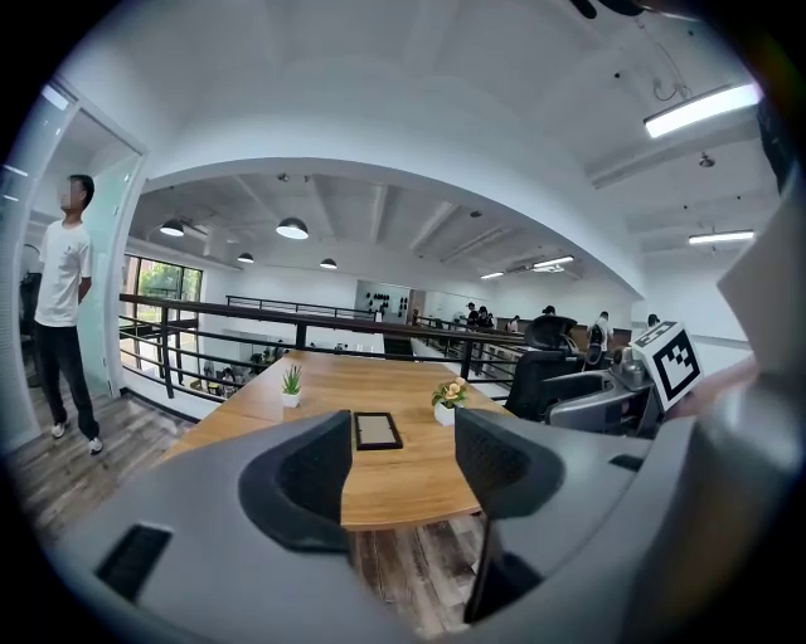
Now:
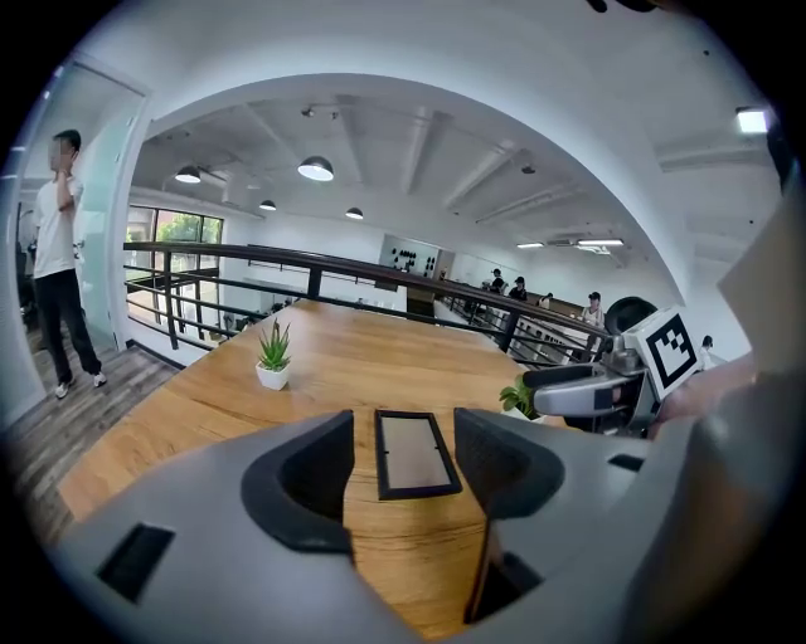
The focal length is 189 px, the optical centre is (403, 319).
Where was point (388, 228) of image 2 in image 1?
[360, 274]
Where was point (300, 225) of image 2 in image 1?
[277, 277]
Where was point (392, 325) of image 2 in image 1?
[366, 364]
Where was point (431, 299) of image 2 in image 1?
[407, 338]
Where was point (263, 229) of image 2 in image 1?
[242, 280]
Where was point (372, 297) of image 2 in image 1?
[351, 342]
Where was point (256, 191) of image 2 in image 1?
[235, 245]
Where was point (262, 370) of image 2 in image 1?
[285, 395]
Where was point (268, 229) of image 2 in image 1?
[247, 280]
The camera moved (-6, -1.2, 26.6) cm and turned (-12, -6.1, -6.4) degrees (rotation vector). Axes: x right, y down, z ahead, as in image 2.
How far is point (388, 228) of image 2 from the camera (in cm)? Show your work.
Same point in image 1: (360, 274)
Lens distortion: small
With the camera's turn undone = (360, 274) rotated by (12, 6.1, 6.4) degrees = (386, 227)
Shift in x = 386 - 388 = -2 px, too small to triangulate
Estimated depth ≈ 536.3 cm
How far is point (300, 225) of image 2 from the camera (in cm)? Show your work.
Same point in image 1: (277, 277)
Lens distortion: too large to triangulate
Estimated depth ≈ 504.0 cm
